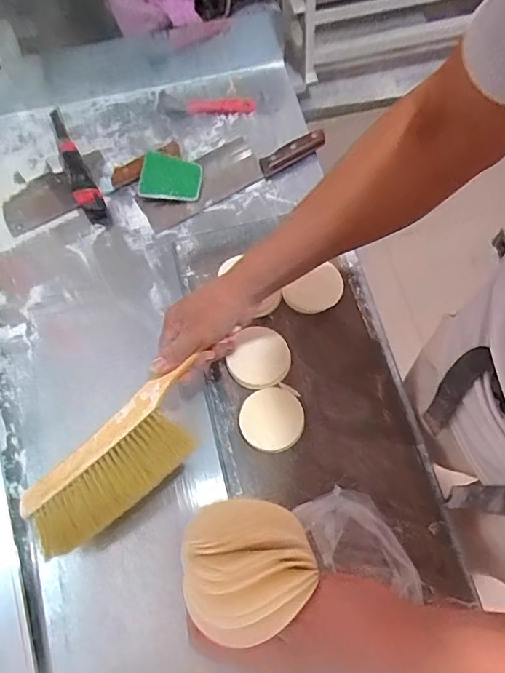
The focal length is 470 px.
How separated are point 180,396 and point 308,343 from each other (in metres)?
0.202

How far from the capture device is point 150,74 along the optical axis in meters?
0.929

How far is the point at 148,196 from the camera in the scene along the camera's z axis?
0.818 m

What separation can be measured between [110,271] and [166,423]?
32.4 cm

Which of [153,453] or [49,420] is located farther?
[49,420]

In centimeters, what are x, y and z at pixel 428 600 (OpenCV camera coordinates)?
(22.0, 33.1, 54.6)

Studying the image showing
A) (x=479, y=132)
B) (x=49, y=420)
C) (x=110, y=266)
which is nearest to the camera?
(x=479, y=132)

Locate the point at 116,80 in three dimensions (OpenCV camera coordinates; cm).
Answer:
(-23.9, -44.9, 92.2)

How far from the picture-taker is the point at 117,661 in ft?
1.799

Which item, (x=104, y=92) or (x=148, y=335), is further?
(x=104, y=92)

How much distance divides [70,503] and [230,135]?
26.27 inches

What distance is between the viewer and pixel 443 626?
27.1 cm

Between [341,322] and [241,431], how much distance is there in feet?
0.728

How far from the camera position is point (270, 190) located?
83.5cm

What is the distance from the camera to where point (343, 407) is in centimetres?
65.0

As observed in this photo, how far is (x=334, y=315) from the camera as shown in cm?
71.2

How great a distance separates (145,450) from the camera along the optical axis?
1.849 feet

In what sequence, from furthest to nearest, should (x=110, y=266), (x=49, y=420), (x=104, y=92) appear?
(x=104, y=92) > (x=110, y=266) > (x=49, y=420)

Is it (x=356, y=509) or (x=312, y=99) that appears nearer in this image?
(x=356, y=509)

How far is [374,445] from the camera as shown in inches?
24.70

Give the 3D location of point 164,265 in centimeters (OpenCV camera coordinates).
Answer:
(-13.5, -10.7, 77.0)

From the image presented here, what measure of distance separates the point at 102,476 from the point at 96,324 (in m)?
0.253

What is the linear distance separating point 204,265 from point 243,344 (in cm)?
15.5
